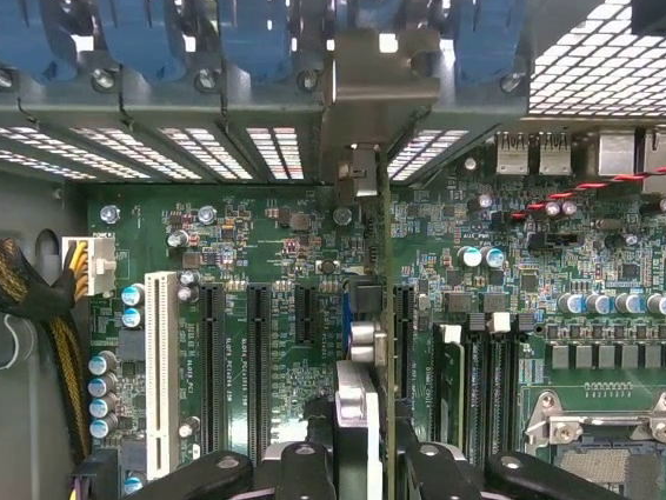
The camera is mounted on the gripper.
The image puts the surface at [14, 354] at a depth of 0.152 meters.
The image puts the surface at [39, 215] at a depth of 0.177 meters.
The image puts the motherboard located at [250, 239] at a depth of 0.202 meters.
